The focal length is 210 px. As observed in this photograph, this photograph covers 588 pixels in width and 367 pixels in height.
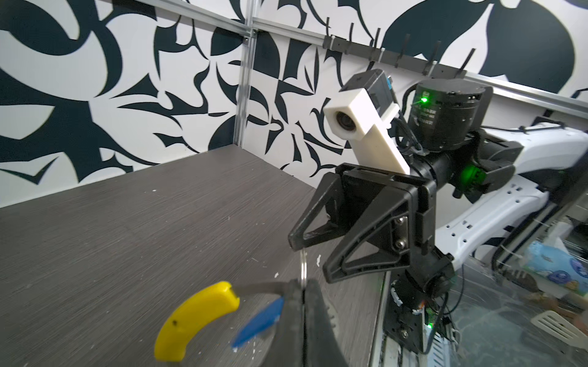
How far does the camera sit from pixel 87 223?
16.40 inches

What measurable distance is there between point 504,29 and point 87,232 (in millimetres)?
995

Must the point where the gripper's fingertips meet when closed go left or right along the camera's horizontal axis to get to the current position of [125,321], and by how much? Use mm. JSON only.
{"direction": "left", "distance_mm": 260}

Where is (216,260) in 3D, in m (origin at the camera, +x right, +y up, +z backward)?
(-0.175, -0.164, -0.423)

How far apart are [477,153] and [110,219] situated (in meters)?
0.65

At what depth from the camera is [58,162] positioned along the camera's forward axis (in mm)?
468

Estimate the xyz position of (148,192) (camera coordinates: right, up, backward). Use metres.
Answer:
(-0.397, -0.041, -0.531)

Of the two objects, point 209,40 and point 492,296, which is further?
point 209,40

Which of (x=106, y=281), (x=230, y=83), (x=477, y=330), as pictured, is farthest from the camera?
(x=230, y=83)

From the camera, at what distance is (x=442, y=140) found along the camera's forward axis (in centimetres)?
20.2

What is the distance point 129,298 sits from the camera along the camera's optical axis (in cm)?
32.8

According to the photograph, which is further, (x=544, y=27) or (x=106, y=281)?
(x=544, y=27)

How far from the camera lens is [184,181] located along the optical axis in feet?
1.99

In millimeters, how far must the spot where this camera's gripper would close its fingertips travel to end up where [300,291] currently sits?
15

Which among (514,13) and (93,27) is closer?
(93,27)

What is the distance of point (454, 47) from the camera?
529 millimetres

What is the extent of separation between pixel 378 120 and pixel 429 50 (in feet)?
1.84

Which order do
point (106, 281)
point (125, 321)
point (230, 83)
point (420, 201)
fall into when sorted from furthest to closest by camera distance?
point (230, 83) → point (106, 281) → point (125, 321) → point (420, 201)

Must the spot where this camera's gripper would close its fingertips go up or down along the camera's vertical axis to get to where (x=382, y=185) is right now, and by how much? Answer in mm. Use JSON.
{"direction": "up", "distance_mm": 43}

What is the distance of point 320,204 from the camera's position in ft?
0.61

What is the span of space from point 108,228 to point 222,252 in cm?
23.3

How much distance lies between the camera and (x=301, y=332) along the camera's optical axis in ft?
0.21

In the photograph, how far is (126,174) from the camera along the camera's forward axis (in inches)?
22.28

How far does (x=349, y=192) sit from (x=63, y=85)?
0.63 m

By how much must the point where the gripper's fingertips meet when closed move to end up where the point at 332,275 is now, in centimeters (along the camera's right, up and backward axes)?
(2.3, -1.6, -5.4)

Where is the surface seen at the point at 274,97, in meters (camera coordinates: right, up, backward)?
(-0.108, 0.292, -0.820)

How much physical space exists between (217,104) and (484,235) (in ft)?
2.81
